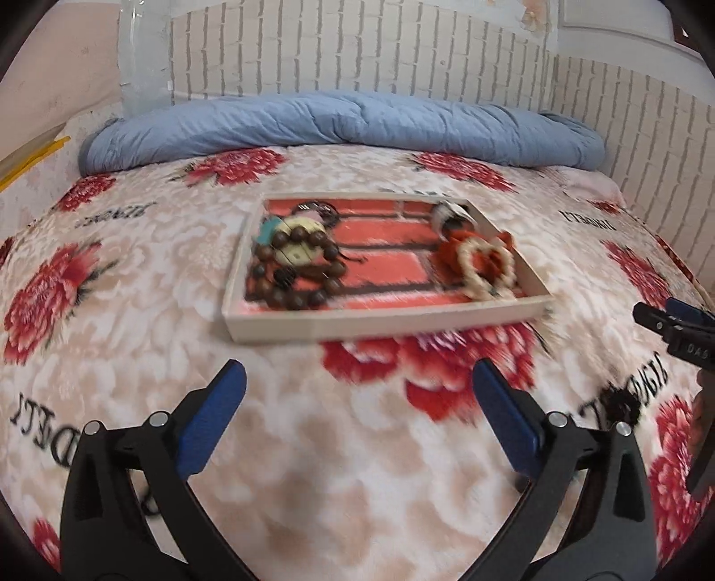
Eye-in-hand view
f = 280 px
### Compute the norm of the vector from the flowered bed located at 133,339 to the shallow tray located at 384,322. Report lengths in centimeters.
approx. 24.4 centimeters

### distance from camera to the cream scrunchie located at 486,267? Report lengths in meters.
approx. 0.285 meters

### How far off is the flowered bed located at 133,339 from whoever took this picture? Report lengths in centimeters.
approx. 20.2 centimeters

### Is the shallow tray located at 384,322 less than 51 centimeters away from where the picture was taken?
yes

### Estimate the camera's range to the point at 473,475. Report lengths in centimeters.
approx. 14.9 centimeters

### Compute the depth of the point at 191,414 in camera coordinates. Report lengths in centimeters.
approx. 6.8 centimeters

